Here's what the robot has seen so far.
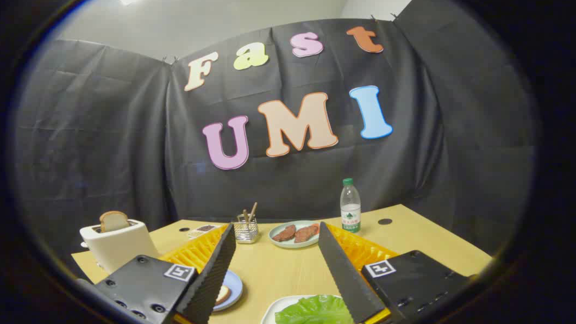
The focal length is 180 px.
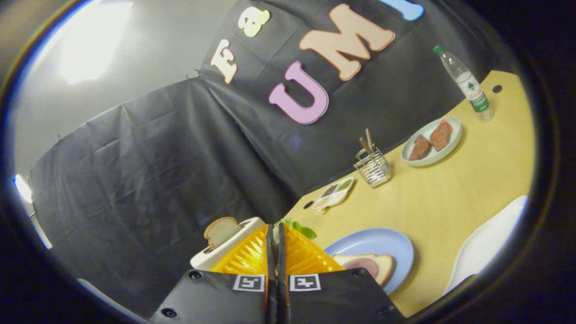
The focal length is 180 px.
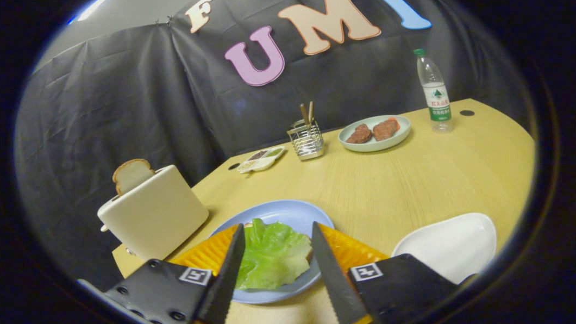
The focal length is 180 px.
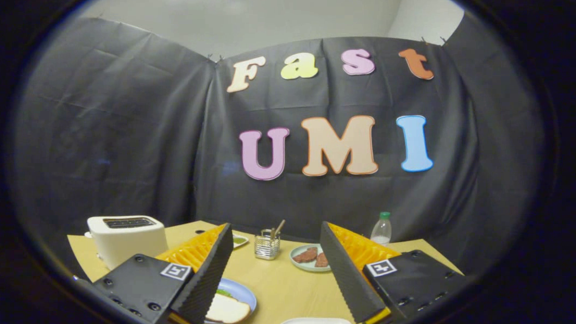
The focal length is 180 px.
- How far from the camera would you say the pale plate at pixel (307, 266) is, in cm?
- 47.1 cm.
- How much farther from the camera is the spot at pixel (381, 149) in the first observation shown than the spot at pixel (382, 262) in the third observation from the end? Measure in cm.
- 57.3 cm.
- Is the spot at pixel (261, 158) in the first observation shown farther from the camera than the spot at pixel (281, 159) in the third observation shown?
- Yes.
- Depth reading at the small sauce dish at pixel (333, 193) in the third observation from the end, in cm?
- 64.0 cm.
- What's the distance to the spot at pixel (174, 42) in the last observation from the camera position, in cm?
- 79.9 cm.
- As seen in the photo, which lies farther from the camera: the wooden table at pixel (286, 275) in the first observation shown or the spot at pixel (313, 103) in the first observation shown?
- The spot at pixel (313, 103) in the first observation shown.
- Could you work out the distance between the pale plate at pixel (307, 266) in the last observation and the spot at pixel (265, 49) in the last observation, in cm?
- 149.3 cm.
